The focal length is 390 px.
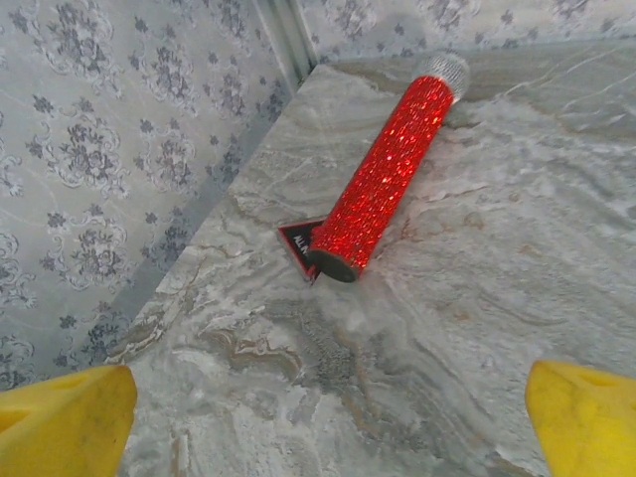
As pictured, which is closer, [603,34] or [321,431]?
[321,431]

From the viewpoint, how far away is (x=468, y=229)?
0.890ft

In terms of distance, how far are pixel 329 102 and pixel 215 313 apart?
0.263m

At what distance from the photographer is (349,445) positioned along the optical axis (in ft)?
0.688

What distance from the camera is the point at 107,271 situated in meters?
0.349

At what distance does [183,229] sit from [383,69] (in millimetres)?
284

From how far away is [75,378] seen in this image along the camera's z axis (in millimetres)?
83

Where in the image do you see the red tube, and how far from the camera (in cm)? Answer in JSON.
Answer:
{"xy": [388, 169], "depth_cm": 28.1}

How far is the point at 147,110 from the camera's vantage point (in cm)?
36.1

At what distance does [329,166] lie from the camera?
1.188 ft

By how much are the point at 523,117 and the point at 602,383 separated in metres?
0.301

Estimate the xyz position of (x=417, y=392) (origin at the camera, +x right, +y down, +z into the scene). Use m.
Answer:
(0.053, 0.085, 0.216)

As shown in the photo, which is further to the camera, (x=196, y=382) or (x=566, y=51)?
(x=566, y=51)

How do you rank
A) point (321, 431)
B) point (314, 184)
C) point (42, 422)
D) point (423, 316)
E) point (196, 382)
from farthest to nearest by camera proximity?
point (314, 184) > point (196, 382) > point (423, 316) > point (321, 431) > point (42, 422)

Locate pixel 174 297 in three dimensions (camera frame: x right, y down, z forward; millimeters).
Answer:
(-122, 48, 320)

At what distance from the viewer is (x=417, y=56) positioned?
0.434 metres

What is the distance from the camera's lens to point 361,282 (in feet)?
0.892

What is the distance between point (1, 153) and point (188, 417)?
0.223 metres
